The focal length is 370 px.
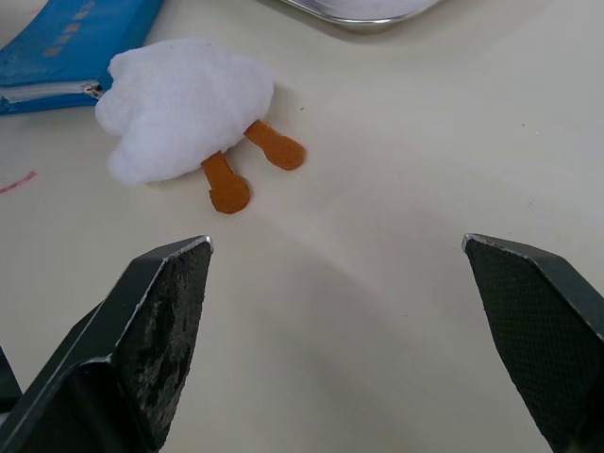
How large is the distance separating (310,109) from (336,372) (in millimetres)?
149

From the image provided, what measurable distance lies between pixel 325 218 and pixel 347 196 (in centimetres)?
1.7

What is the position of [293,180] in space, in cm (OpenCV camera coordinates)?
(-0.5, -2.1, 18.9)

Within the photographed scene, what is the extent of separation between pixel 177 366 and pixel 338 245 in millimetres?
100

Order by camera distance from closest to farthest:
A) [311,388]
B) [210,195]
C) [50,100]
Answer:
[311,388], [210,195], [50,100]

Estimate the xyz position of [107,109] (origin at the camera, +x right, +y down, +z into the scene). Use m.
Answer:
(-0.095, -0.054, 0.177)

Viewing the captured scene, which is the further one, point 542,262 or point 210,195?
point 210,195

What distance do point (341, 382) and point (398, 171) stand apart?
0.10 metres

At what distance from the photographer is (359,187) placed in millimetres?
182

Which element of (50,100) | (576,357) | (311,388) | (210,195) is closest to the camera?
(576,357)

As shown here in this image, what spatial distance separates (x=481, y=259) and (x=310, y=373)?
7.1 cm

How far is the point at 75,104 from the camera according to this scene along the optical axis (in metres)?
0.23

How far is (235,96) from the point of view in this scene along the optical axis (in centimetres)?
18.2

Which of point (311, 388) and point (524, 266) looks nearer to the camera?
point (524, 266)

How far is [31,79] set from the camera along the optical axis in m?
0.22

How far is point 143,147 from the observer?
0.17m

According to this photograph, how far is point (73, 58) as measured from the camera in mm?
230

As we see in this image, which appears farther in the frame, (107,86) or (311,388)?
(107,86)

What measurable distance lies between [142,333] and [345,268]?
105mm

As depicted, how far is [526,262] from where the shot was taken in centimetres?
7.3

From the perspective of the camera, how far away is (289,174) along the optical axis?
0.628ft

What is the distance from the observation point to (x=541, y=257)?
73 mm

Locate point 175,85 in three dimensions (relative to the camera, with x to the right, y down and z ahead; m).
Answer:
(-0.061, -0.065, 0.176)
